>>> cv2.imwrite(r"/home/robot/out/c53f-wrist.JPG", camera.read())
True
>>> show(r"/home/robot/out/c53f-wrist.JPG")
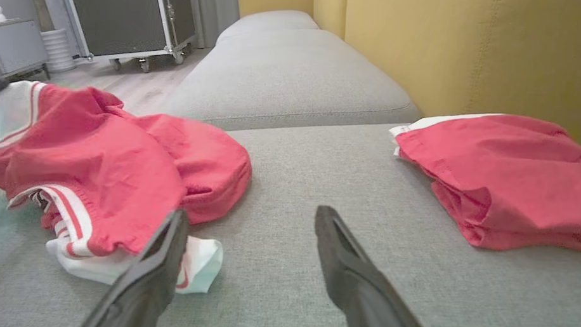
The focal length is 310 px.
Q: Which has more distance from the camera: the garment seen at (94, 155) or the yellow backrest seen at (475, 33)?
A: the yellow backrest
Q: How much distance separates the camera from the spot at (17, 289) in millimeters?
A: roughly 181 mm
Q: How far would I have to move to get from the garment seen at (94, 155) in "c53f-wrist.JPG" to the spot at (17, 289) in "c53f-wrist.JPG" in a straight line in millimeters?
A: roughly 107 mm
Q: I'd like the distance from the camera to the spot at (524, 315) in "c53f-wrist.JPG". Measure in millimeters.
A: roughly 186 mm
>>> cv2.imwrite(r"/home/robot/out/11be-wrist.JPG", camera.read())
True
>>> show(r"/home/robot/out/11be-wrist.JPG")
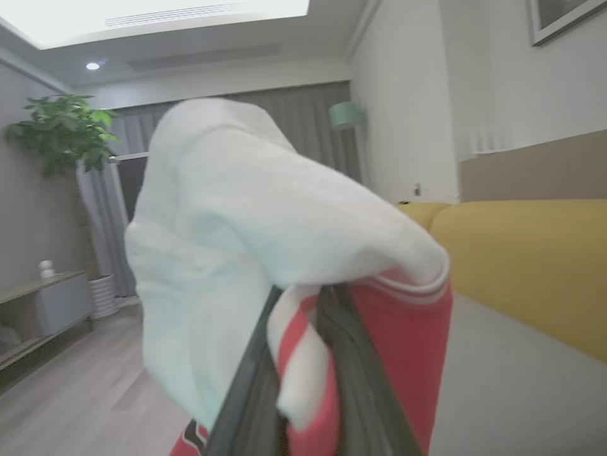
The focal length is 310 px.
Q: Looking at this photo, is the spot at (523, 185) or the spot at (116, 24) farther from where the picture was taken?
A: the spot at (116, 24)
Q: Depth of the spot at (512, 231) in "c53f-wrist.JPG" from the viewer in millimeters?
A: roughly 226 mm
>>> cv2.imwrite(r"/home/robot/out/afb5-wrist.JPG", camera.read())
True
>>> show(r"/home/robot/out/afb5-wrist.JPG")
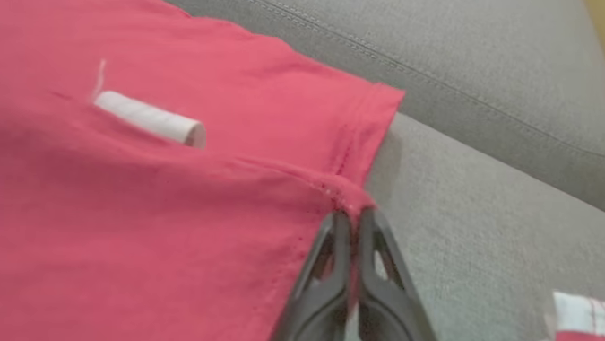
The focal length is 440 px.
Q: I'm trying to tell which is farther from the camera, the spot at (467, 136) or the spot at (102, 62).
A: the spot at (467, 136)
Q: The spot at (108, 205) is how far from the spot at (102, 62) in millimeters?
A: roughly 98 mm
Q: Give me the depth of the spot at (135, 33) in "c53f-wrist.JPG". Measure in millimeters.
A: roughly 2337 mm
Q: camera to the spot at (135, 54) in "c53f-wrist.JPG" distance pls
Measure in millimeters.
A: roughly 2405 mm
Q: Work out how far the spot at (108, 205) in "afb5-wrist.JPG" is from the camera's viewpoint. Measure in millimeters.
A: roughly 133 mm
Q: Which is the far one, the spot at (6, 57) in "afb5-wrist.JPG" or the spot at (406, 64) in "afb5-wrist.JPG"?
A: the spot at (406, 64) in "afb5-wrist.JPG"
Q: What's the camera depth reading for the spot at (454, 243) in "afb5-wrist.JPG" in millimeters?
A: roughly 182 mm
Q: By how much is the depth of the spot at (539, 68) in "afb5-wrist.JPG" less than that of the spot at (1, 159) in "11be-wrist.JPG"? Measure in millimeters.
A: 1742 mm
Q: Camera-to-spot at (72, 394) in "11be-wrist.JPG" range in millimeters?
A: roughly 1471 mm
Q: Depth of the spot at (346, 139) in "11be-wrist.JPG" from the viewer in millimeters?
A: roughly 3539 mm
